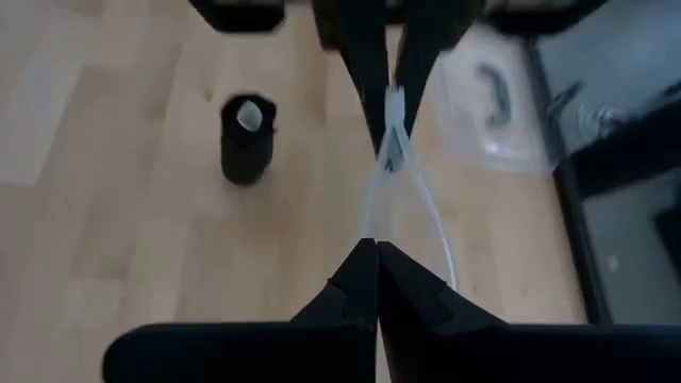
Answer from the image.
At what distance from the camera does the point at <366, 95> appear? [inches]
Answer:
around 5.9 inches
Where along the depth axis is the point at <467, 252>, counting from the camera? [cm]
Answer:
around 40.5 centimetres
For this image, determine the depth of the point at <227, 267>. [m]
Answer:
around 0.318 metres
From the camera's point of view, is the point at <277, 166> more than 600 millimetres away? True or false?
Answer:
false
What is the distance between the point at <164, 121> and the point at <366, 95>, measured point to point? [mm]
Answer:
around 281 millimetres
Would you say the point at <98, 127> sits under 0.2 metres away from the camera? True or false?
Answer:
false
